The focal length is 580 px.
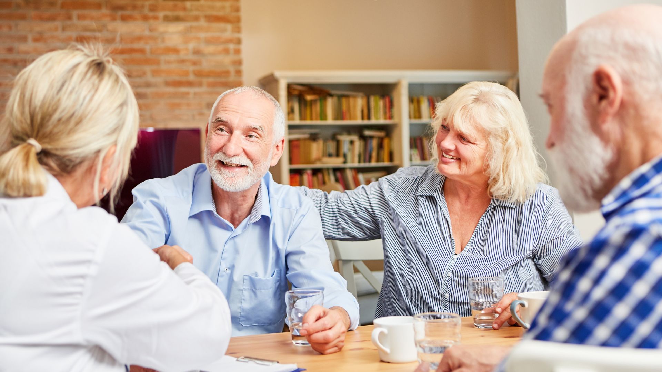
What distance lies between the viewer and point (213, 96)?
5.00 m

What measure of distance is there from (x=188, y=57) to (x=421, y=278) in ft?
12.2

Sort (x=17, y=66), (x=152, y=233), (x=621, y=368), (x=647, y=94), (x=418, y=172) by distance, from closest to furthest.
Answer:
(x=621, y=368) < (x=647, y=94) < (x=152, y=233) < (x=418, y=172) < (x=17, y=66)

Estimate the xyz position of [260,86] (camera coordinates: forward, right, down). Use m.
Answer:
(5.18, -0.63, -0.89)

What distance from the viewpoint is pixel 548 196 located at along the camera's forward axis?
1.87 meters

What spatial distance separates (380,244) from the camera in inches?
96.7

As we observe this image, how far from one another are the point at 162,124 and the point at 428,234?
11.7ft

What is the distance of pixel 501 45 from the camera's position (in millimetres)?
5672

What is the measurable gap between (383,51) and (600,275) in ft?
16.6

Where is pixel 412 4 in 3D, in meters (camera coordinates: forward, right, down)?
(5.54, 0.78, -1.74)

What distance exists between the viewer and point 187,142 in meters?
4.88

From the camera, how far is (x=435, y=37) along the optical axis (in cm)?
558

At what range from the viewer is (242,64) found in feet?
16.9

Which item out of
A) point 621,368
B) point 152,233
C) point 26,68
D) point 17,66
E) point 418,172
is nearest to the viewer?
point 621,368

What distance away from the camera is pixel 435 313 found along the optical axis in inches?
46.2

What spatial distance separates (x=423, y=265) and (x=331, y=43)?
3893 millimetres

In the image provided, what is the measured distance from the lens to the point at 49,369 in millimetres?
834

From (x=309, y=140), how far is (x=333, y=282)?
349 cm

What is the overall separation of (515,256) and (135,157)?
12.3 ft

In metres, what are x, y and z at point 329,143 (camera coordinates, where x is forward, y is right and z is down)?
(5.13, -0.01, -0.38)

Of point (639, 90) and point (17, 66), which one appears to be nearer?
point (639, 90)

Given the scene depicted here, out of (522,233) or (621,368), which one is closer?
(621,368)

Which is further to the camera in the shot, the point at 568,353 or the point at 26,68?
the point at 26,68
